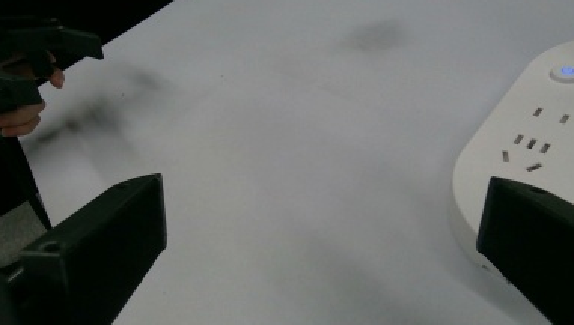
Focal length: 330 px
**Question:** What is the depth value of the blue light seen at (568, 71) in inches?
**Answer:** approximately 8 inches

**Question:** Is the point at (288, 321) located more distant from the camera compared to the point at (294, 75)?
**Answer:** nope

**Question:** checking depth order, the point at (167, 182) or the point at (216, 5) nearer the camera?
**Answer:** the point at (167, 182)

**Question:** Measure the point at (294, 75) to the point at (216, 5), straight line. Answer in inches.
**Answer:** approximately 10 inches

**Question:** What's the z-distance of the point at (333, 179) from the camera in inches?
**Answer:** approximately 9 inches

**Question:** Are the camera and the point at (80, 151) separated by more than 7 inches?
**Answer:** yep

**Question:** how far is the blue light seen at (568, 71) from the point at (80, 151) in real life
Answer in inches.
**Answer:** approximately 17 inches

